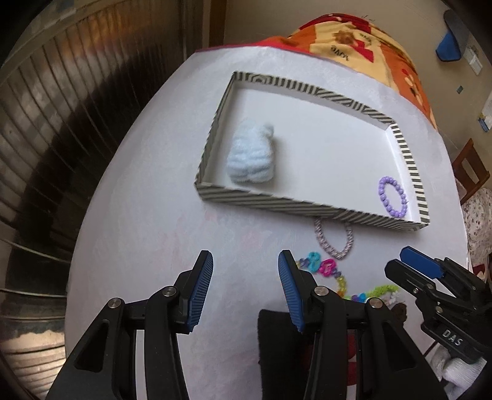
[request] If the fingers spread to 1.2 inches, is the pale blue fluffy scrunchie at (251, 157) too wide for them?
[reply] Yes.
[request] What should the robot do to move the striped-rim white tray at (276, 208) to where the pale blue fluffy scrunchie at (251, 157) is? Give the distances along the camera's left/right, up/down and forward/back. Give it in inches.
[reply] Left: 1.1 inches / up: 2.1 inches / back: 0.1 inches.
